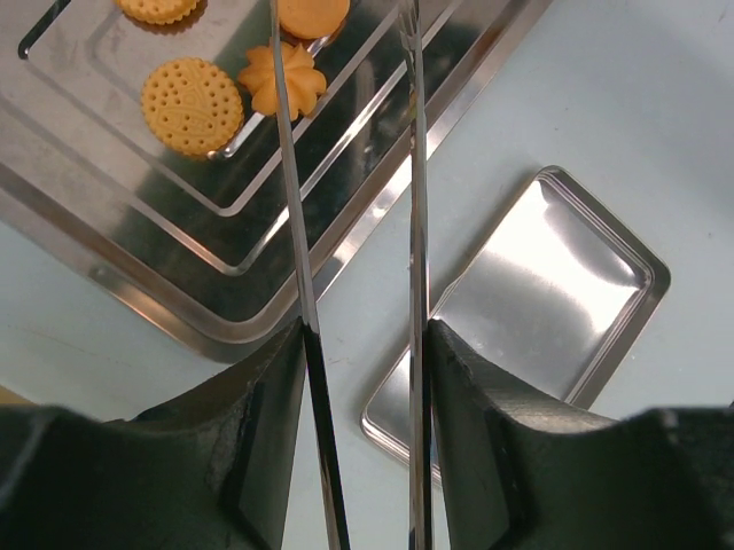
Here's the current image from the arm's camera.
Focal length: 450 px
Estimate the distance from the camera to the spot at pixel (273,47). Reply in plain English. That's 23.3 cm.
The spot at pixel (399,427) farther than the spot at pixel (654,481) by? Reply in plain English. by 22.8 cm
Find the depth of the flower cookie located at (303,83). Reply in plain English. That's 23.5 cm.
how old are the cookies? can't tell from the photo
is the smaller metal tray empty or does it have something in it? looks empty
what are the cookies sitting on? the larger metal tray
